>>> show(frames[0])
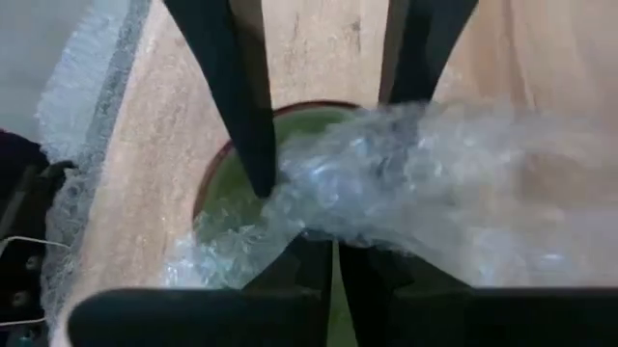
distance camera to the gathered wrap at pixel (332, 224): 92 millimetres
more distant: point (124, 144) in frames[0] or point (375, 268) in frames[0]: point (124, 144) in frames[0]
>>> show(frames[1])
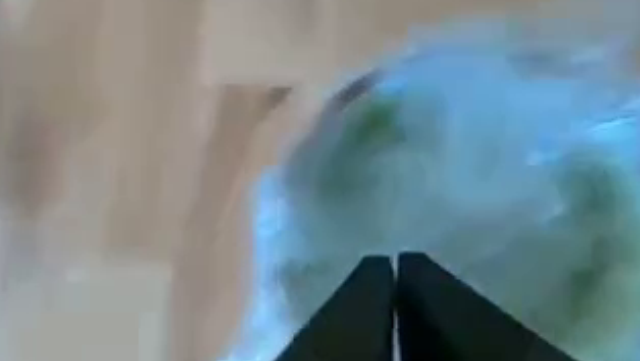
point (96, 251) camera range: 264 millimetres
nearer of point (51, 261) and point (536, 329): point (536, 329)
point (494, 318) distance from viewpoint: 79 millimetres
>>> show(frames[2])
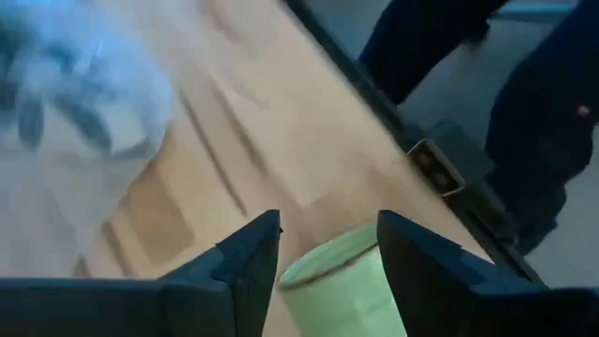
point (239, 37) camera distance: 315 millimetres
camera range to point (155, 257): 275 millimetres
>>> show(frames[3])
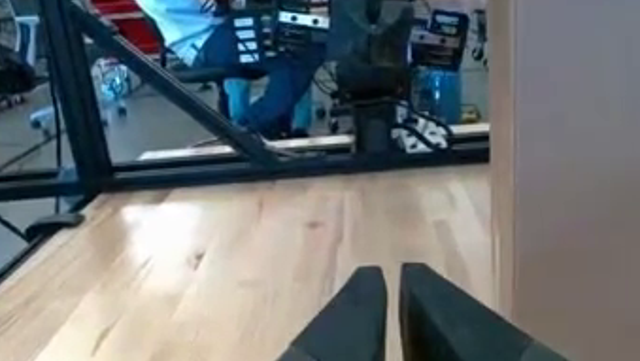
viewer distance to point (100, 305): 512 millimetres
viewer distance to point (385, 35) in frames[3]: 575 millimetres
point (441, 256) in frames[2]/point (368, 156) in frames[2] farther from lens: point (368, 156) in frames[2]
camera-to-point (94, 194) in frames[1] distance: 271 millimetres
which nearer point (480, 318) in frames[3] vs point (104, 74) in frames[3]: point (480, 318) in frames[3]
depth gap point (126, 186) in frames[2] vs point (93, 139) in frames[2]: 46 millimetres
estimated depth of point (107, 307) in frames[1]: 258 millimetres
